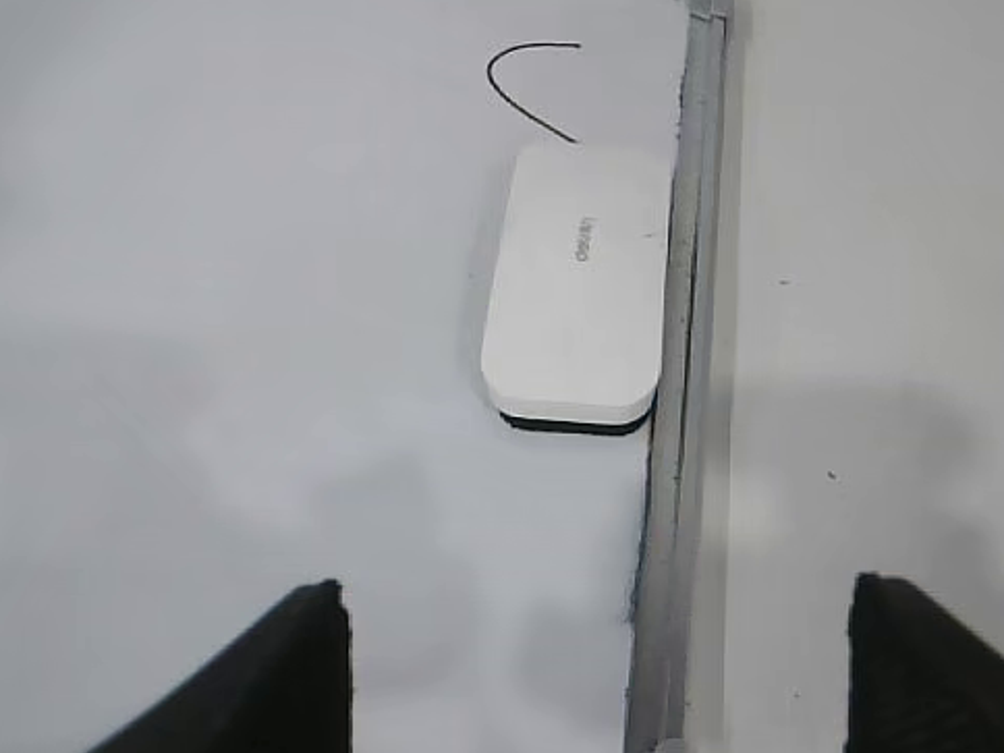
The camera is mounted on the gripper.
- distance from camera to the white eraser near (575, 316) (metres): 0.356
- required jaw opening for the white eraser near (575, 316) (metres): 0.060
